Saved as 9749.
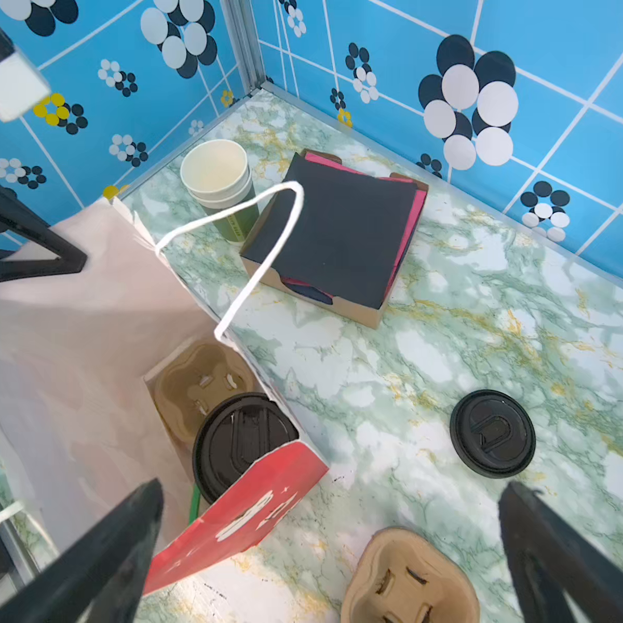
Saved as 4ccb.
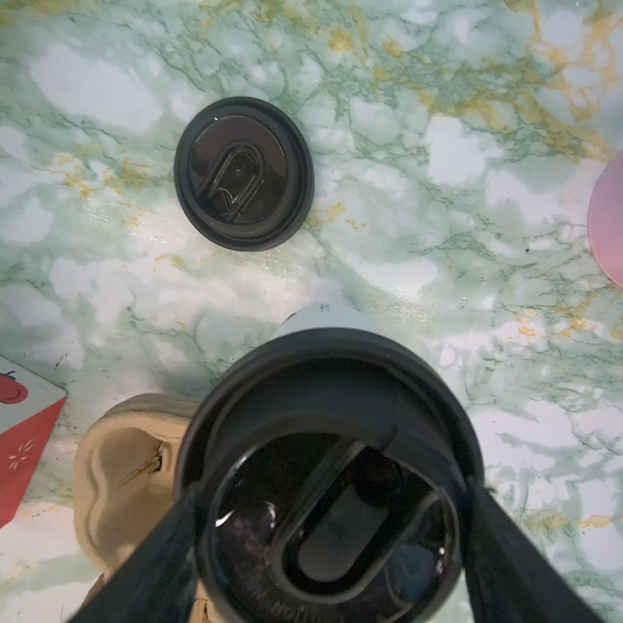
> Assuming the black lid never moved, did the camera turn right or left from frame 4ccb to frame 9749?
left
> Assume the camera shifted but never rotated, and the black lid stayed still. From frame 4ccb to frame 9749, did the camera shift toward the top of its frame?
yes
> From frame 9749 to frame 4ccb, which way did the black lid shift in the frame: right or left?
left
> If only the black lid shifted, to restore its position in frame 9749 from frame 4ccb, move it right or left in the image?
right
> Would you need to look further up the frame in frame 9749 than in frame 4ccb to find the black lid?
no
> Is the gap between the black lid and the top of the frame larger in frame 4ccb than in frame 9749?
no
